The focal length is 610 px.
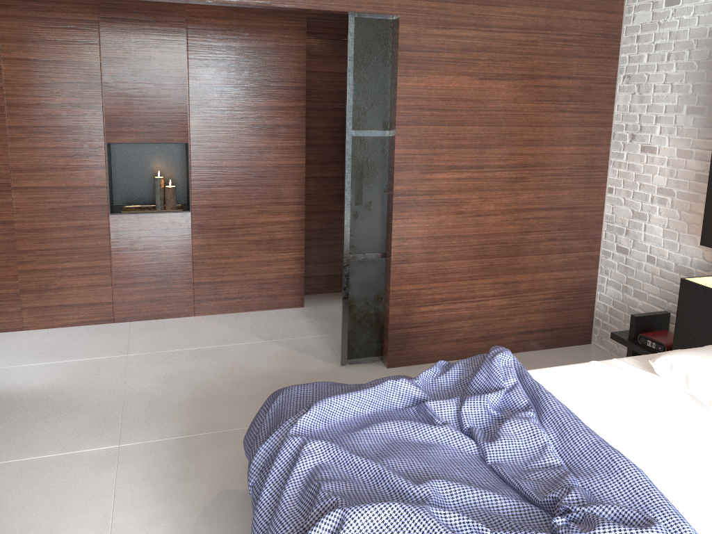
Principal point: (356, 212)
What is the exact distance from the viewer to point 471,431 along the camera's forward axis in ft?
6.90

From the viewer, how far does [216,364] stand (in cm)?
379

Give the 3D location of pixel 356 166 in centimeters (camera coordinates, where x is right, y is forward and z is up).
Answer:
(0, 360, 27)

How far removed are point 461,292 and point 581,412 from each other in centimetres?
148

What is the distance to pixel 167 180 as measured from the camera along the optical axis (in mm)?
4419

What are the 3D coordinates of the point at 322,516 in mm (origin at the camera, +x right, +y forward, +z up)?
(-83, 1551, -770)

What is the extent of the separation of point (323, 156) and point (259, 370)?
76.1 inches

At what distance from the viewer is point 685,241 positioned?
11.4ft

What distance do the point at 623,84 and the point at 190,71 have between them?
288 centimetres

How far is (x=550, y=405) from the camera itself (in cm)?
208

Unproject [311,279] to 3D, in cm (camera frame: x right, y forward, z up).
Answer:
(-37, 517, -56)

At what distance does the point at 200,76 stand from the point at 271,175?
0.87 metres

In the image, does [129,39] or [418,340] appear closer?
[418,340]

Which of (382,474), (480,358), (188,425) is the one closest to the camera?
(382,474)

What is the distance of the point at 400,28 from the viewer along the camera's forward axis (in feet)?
11.3

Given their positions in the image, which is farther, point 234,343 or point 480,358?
point 234,343

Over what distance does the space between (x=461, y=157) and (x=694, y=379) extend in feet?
5.68

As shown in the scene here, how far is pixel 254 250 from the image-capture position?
184 inches

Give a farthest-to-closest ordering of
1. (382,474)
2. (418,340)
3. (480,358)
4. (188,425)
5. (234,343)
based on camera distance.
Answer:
(234,343)
(418,340)
(188,425)
(480,358)
(382,474)

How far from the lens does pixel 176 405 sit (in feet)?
10.8

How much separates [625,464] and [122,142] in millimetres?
3637

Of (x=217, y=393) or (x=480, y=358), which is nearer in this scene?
(x=480, y=358)

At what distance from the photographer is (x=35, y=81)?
13.2 feet
